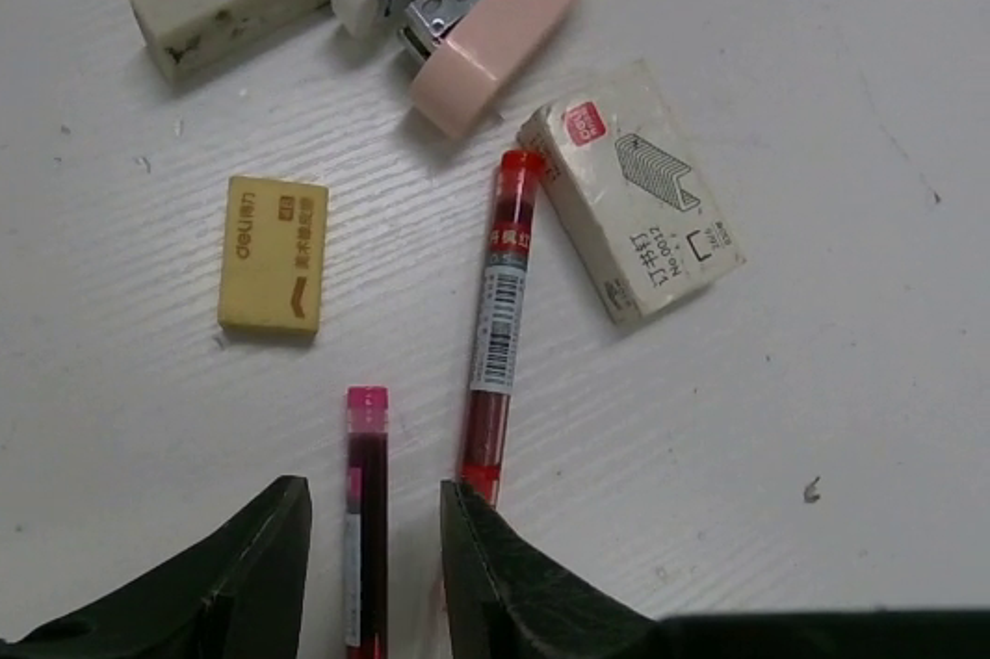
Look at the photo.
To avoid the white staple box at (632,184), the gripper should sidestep left.
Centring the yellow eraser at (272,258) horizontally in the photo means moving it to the right.
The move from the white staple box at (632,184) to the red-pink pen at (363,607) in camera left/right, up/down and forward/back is 6.2cm left, 9.6cm down and 0.3cm back.
